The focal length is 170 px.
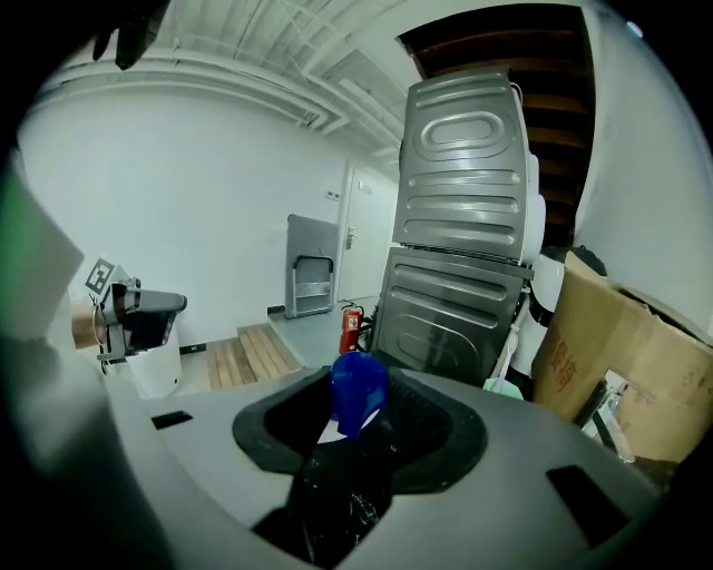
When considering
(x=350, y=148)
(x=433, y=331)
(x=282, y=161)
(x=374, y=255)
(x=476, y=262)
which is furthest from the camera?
(x=374, y=255)

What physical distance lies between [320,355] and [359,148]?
2.761m

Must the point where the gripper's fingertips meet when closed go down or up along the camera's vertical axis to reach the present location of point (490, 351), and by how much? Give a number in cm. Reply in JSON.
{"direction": "down", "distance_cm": 15.8}

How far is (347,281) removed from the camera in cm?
255.1

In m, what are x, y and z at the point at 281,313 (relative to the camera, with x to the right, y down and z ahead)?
(-0.933, 0.324, 1.866)

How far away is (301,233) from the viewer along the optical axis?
5.438 ft

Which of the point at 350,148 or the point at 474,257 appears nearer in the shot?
the point at 474,257

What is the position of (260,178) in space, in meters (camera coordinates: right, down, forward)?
(-1.011, -1.085, 1.381)

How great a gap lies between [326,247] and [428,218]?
5.004 ft

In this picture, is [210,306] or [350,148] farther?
[350,148]

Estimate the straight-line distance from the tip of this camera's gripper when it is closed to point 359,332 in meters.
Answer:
1.061

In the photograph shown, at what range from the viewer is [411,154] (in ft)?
1.875

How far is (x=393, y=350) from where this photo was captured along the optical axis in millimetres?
716

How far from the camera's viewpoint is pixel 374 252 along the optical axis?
2.846 meters

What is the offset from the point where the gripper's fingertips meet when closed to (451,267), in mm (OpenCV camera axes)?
(315, -115, 420)

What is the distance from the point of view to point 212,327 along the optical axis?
1.346 m

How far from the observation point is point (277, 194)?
61.20 inches

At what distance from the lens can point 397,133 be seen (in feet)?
5.369

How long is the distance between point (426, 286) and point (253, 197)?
1762 millimetres

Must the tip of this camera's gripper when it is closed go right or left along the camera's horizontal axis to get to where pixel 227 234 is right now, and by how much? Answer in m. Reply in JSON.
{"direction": "left", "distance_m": 1.243}

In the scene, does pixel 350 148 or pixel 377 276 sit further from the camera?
pixel 377 276

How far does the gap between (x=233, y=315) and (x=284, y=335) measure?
64.1 centimetres

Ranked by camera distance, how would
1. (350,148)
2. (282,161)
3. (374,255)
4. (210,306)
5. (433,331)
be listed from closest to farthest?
1. (433,331)
2. (210,306)
3. (282,161)
4. (350,148)
5. (374,255)

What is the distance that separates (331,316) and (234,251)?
1.286m

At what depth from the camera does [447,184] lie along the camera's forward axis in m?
0.499

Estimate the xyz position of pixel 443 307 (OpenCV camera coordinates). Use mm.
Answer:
(294, 77, 556)

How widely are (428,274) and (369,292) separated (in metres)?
2.406
